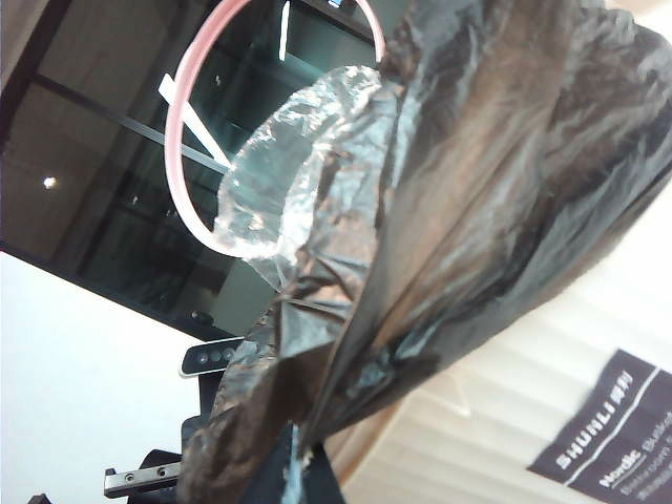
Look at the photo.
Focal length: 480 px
(1) Camera distance of the point at column 476, row 238 (m)?
Solution: 0.10
(2) Give me the depth of the point at column 23, row 175. Measure in m.
Solution: 2.81
(3) Between the point at column 225, row 108 and the point at column 289, row 255, which is at greater depth?
Solution: point at column 225, row 108
(4) What depth would a depth sensor at the camera report for the point at column 142, row 21 (m)?
Solution: 3.06
(5) depth of the point at column 326, row 54 relative to the point at column 566, row 475, how much more
Measure in m.
Solution: 2.80
(6) How far does the point at column 142, row 21 sit from the point at column 476, row 238 (m)?
Solution: 3.54
(7) Roughly how far is the point at column 289, row 255 from the point at column 225, row 108 in the actual scene (m)?
Solution: 3.13
